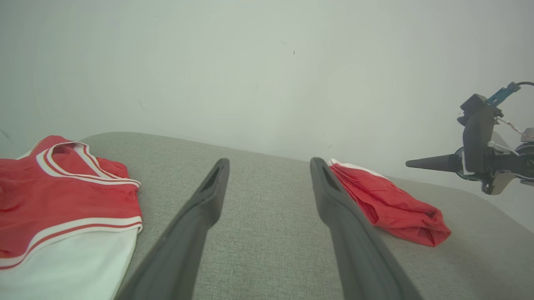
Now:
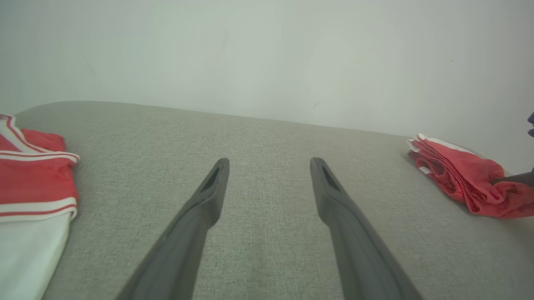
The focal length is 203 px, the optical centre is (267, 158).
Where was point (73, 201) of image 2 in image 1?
[140, 219]
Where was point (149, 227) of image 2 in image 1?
hidden
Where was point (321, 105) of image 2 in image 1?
[336, 147]
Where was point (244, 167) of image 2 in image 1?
[267, 201]
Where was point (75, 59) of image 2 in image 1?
[130, 97]
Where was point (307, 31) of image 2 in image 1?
[325, 85]
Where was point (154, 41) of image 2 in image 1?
[196, 87]
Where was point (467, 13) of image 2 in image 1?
[472, 72]
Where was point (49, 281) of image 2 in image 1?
[122, 279]
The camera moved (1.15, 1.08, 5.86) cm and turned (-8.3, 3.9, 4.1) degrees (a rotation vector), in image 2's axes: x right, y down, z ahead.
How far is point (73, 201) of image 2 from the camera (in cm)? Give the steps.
Same point in image 1: (140, 219)
Lens distortion: too large to triangulate
Depth by eye ≈ 16.8 cm
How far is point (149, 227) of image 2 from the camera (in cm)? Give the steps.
Same point in image 1: hidden, so can't triangulate
Depth by eye ≈ 17.5 cm
